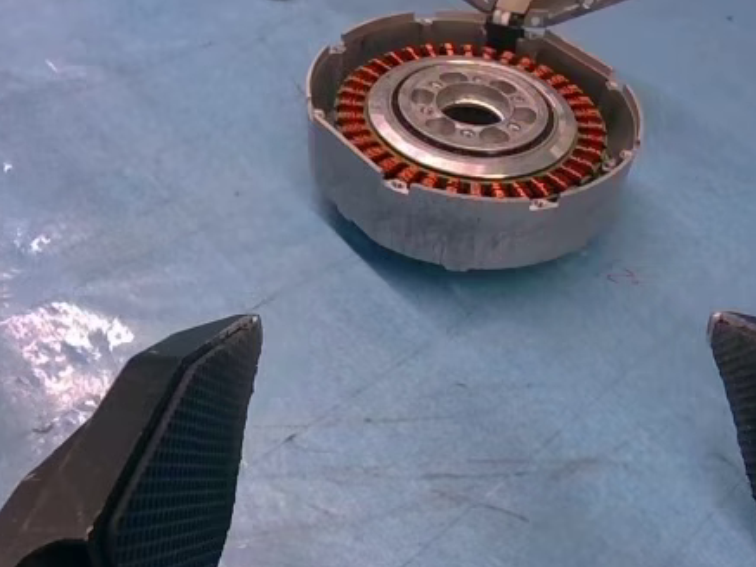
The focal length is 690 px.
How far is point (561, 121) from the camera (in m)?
0.203
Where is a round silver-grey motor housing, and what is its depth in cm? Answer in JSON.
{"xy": [443, 225], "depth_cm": 17.7}
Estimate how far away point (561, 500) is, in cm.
15.8
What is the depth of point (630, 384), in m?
0.182
